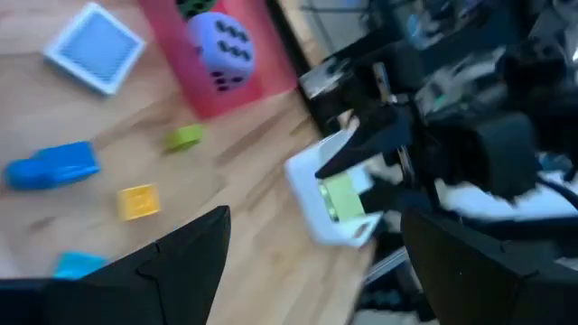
Question: How big is the gap between the gripper tips and the green die at pixel (x=185, y=136)?
Answer: 28.9 cm

